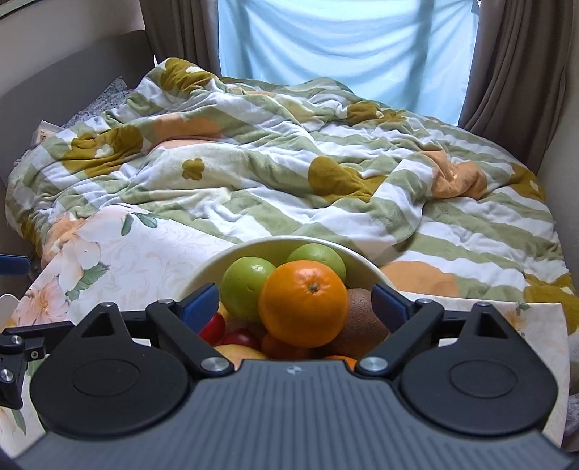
Q: In a mirrored copy of this image, which would be further left, the green apple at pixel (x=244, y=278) or the kiwi?
A: The kiwi
Q: Which of the kiwi or the green apple would a right-to-left scan of the image pass over first?
A: The kiwi
